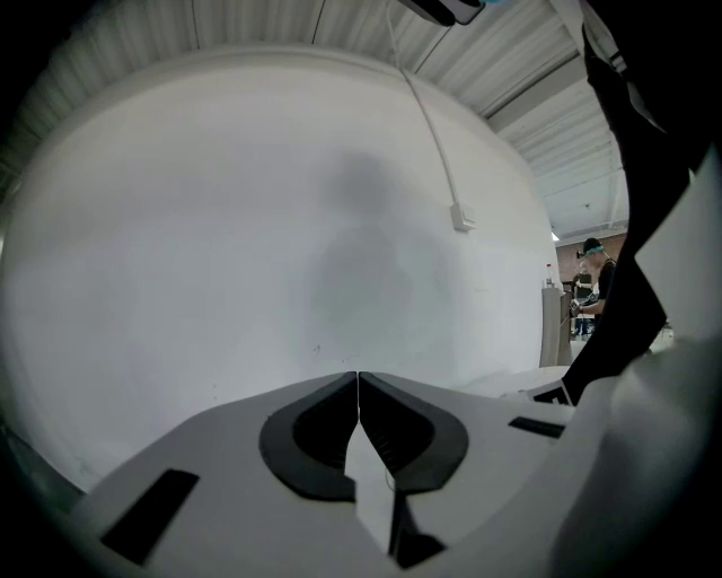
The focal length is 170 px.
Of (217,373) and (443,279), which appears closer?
(217,373)

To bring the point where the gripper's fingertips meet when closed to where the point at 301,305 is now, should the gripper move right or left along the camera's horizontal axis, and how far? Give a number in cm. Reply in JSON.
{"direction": "left", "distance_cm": 13.1}

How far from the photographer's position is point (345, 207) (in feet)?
1.287

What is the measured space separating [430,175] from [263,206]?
0.534 m

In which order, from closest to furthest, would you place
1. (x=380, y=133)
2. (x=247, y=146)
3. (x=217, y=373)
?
(x=217, y=373) < (x=247, y=146) < (x=380, y=133)

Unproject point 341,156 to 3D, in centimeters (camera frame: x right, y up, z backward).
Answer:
(-5.4, 36.3, -39.9)

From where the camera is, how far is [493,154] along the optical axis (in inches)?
30.22

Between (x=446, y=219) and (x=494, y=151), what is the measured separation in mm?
975

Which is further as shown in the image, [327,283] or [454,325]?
[454,325]

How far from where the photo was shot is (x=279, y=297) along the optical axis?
12.94 inches

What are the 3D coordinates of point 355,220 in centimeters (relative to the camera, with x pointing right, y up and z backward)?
(-1.2, 16.4, -39.9)

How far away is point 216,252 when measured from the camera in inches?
11.30

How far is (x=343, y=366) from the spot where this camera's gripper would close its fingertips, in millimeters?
284

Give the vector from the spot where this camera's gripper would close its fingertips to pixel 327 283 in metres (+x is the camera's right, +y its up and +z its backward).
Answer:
(-0.080, 0.062, -0.255)

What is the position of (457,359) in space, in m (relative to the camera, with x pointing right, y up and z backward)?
(0.309, -0.230, -0.480)

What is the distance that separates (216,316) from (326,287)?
9.43 inches

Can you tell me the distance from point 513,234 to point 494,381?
0.739 metres

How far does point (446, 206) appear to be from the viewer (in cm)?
51.4

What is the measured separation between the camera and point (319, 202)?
37.1 cm

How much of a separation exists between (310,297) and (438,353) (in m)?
0.387

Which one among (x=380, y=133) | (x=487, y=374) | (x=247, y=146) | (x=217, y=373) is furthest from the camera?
(x=487, y=374)

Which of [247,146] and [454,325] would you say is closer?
[247,146]

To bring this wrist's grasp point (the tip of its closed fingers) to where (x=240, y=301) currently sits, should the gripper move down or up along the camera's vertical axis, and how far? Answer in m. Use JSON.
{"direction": "up", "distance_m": 0.025}

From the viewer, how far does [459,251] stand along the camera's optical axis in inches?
20.37

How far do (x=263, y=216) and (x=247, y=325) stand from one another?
235 millimetres

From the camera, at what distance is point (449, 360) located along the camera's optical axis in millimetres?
467

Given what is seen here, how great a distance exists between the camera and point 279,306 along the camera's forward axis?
1.074 ft
